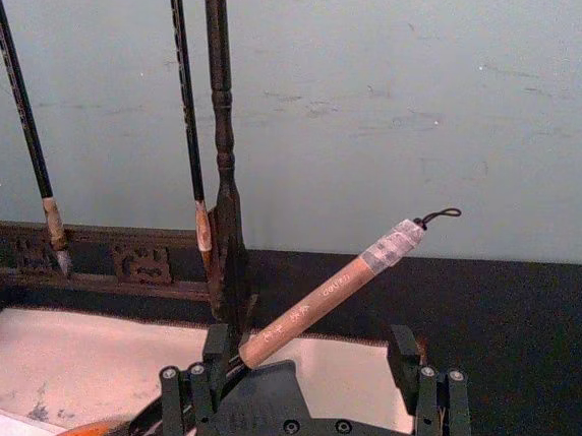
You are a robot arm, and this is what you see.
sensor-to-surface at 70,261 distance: 32.5 cm.
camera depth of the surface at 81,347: 34.7 cm.
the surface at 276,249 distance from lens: 50.4 cm.
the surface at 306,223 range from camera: 48.2 cm.
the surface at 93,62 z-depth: 44.4 cm.
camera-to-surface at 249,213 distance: 49.0 cm.
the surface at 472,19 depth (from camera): 36.5 cm.
